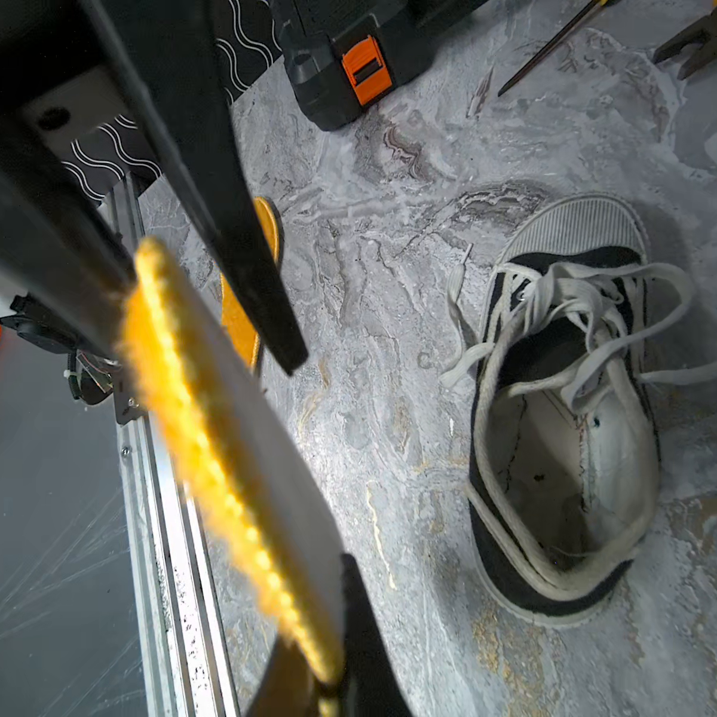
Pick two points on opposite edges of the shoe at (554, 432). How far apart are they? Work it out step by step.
Actual span ≈ 21.3 cm
Endpoints: (484, 580), (646, 238)
Span in pixels = √((646 - 484)² + (580 - 238)²) = 378 px
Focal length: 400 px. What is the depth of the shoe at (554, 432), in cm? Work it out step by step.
Depth = focal length × actual span / span in pixels = 400 × 21.3 / 378 = 22.5 cm
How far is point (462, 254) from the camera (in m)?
0.325
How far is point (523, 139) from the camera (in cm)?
33.1
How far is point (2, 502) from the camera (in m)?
0.523
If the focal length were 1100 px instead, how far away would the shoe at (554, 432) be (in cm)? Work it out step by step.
Depth = focal length × actual span / span in pixels = 1100 × 21.3 / 378 = 62.0 cm
